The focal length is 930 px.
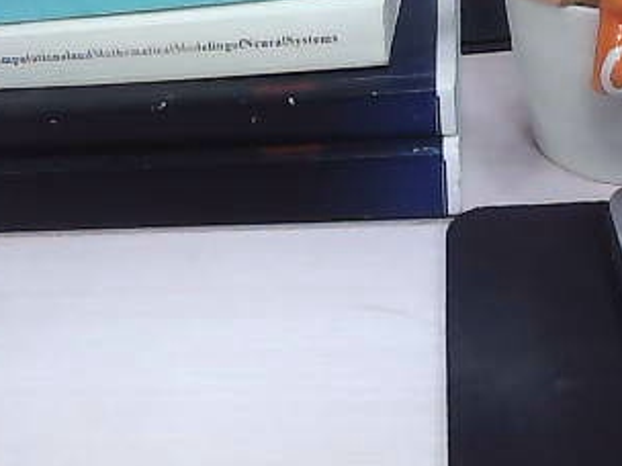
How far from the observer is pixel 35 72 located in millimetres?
375

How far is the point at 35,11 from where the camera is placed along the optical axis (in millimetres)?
368

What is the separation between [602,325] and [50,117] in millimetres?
221

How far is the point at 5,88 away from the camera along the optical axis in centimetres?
38.1

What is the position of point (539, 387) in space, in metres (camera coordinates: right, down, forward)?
(0.069, 0.047, 0.283)

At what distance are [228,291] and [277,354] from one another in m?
0.040

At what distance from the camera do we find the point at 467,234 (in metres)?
0.345

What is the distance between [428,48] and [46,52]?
0.151 meters

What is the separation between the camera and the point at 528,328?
30.4cm

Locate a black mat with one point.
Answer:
[565, 458]

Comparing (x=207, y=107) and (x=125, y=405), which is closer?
(x=125, y=405)

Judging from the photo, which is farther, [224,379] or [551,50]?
[551,50]

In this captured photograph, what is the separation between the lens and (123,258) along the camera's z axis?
359mm

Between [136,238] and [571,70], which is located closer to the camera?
[571,70]

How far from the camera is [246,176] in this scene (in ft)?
1.164

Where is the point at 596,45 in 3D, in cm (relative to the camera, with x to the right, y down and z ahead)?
(9.5, -6.2, 31.5)

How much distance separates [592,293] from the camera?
0.315 m

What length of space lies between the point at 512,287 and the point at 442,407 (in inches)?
2.34
